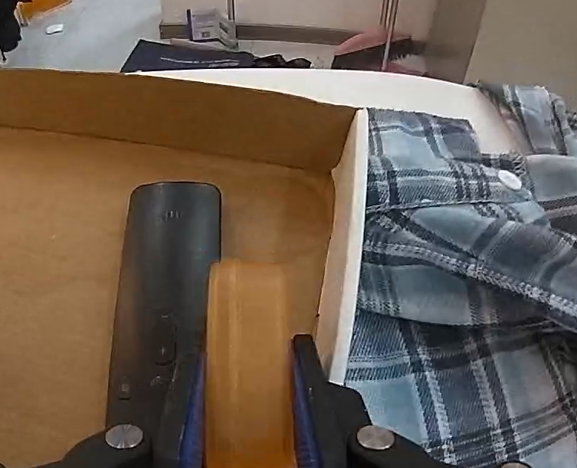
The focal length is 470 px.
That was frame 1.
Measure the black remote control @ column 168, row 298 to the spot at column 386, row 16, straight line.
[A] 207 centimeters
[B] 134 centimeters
[B]
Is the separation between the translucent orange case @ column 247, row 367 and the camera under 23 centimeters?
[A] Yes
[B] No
[A]
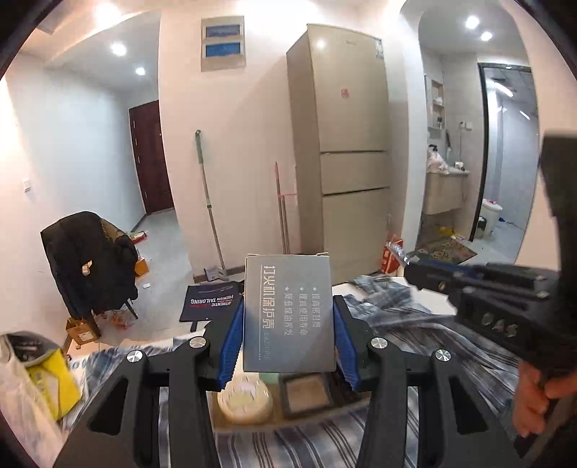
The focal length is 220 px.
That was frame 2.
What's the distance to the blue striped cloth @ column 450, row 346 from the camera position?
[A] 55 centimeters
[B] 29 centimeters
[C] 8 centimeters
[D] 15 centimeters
[B]
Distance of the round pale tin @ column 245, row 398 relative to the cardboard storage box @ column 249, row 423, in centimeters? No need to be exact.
4 centimeters
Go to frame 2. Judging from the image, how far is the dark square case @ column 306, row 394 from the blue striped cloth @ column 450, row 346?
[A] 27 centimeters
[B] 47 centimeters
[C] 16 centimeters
[A]
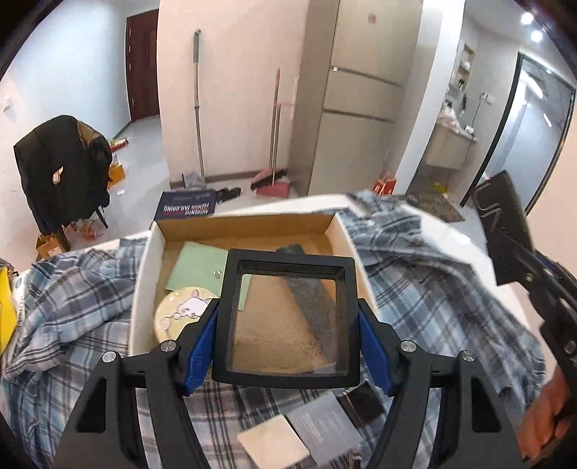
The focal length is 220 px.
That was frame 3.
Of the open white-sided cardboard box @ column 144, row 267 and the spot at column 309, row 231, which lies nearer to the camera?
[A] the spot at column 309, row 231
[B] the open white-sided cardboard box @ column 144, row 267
[B]
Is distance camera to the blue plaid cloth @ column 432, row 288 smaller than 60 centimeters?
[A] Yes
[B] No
[A]
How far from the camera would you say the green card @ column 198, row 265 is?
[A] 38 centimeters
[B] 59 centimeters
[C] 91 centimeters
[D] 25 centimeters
[D]
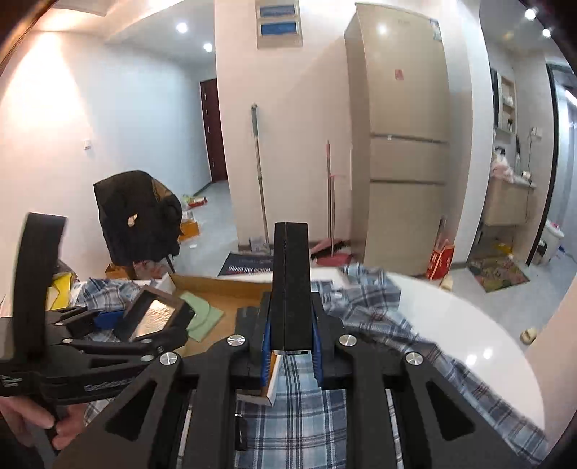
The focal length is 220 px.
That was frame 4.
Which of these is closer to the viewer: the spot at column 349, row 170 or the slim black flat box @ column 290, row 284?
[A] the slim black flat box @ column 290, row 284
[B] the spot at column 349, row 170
[A]
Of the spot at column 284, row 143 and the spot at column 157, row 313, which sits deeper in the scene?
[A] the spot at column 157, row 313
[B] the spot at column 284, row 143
[B]
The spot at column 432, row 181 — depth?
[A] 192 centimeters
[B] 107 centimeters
[B]
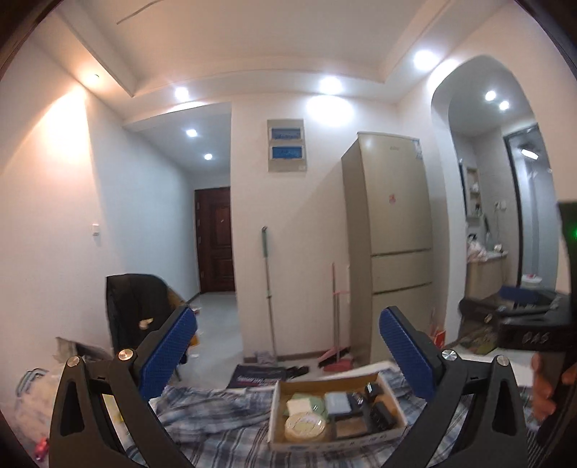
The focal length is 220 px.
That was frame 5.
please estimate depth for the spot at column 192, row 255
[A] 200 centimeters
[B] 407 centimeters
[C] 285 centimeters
[B]
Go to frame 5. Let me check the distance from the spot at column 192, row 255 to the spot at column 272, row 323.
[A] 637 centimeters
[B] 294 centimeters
[B]
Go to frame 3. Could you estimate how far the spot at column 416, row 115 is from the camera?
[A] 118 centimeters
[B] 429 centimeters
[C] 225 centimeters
[A]
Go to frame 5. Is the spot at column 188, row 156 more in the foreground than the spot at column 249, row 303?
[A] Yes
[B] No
[B]
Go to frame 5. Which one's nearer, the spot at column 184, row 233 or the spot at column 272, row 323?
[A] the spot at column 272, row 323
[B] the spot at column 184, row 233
[A]
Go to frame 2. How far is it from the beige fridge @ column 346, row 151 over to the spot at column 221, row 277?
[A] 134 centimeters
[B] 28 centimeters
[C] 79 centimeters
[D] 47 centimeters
[A]
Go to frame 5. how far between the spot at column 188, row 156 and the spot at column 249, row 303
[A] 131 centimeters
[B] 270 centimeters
[B]
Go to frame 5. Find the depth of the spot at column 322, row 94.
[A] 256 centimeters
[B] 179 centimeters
[B]
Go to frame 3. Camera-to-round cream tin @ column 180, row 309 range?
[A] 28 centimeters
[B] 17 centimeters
[B]
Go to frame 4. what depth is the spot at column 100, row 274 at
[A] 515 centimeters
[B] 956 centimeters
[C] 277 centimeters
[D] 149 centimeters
[D]
